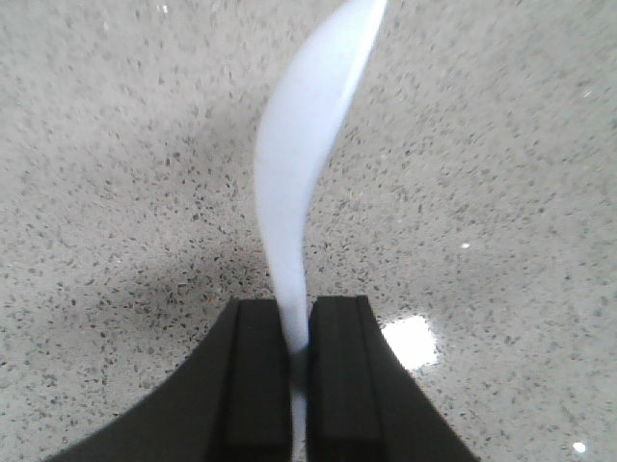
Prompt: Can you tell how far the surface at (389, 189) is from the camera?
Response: 23.9 centimetres.

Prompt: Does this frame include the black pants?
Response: No.

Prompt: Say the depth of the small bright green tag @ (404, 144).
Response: Not visible.

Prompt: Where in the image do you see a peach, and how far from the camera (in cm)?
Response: Not in view.

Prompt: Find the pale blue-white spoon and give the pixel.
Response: (301, 159)

